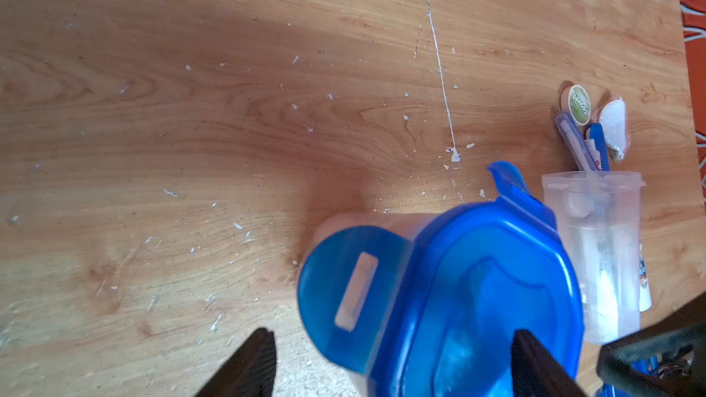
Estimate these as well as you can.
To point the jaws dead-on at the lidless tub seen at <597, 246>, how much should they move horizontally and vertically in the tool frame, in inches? You'd move 7 inches right and 4 inches down.
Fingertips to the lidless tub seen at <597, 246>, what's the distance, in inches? About 10 inches straight-line.
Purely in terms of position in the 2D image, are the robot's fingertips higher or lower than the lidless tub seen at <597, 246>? The robot's fingertips are lower in the 2D image.
